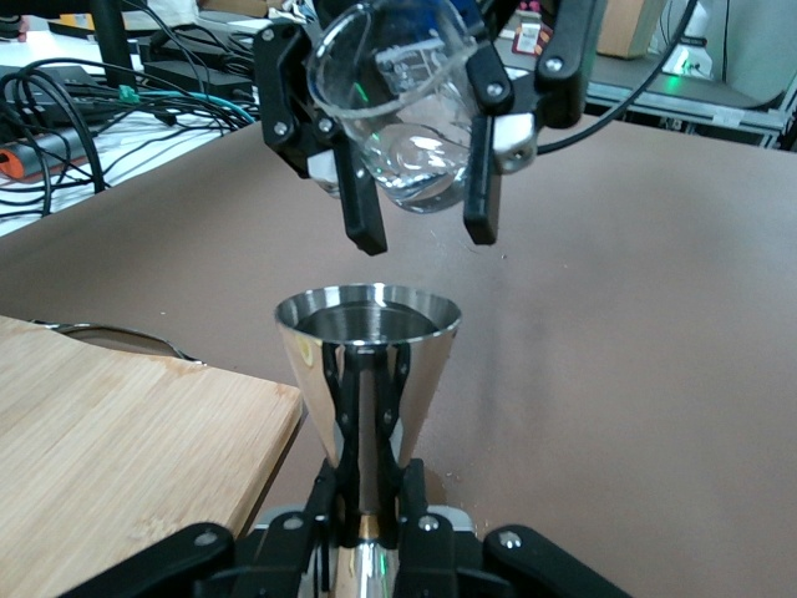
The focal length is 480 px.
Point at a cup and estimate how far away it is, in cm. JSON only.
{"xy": [386, 67], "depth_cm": 17.0}
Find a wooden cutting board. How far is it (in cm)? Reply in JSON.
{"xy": [128, 447], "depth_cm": 22.1}
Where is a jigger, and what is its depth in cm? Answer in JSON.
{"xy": [366, 345], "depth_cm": 10.2}
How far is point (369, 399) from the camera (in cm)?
10.7
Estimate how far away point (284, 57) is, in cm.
19.8
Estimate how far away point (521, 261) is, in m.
0.458
